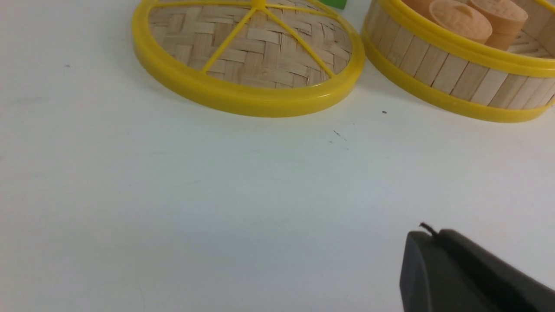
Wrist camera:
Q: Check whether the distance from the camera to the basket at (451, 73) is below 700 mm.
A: Yes.
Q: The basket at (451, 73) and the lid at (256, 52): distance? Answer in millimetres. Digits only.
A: 178
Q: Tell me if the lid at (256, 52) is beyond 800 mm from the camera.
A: No.
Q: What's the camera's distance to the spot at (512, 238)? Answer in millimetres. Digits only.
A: 279
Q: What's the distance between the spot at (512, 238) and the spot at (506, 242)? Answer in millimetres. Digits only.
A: 8
